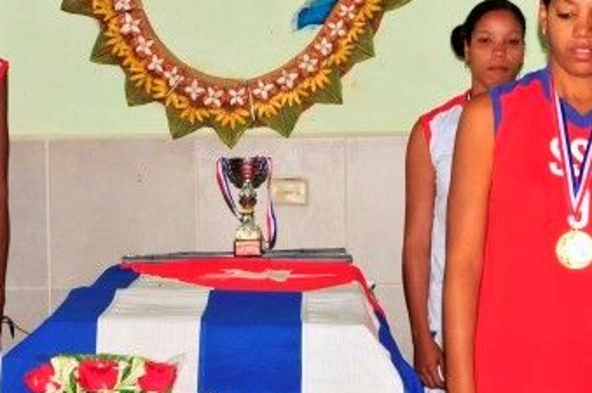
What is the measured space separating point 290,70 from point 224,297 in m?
1.36

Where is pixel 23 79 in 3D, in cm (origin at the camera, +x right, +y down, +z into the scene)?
(-93, -40, 437)

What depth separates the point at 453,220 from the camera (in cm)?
239

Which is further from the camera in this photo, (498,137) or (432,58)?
(432,58)

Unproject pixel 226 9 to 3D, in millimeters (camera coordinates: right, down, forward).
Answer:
(-237, -634, 4370)

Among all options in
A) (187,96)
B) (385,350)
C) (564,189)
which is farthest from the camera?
(187,96)

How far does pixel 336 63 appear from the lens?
4314 millimetres

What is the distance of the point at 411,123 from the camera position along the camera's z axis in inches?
172

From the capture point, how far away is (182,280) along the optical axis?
3.49m

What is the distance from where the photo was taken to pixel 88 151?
432 centimetres

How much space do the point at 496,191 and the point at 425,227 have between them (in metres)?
0.95

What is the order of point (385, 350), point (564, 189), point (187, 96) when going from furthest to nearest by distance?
point (187, 96) → point (385, 350) → point (564, 189)

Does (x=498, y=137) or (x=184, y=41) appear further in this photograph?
(x=184, y=41)

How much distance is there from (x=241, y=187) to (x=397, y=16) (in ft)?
2.64

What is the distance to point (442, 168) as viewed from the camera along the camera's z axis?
131 inches

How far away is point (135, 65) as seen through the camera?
4.32 metres

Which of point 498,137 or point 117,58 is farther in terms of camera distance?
point 117,58

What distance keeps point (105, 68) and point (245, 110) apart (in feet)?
1.64

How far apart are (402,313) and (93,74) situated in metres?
1.32

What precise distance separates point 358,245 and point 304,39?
0.72 m

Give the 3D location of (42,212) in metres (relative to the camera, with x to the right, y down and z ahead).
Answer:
(-0.85, 0.05, 4.33)

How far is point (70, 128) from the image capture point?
4377 millimetres

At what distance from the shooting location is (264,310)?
2973mm
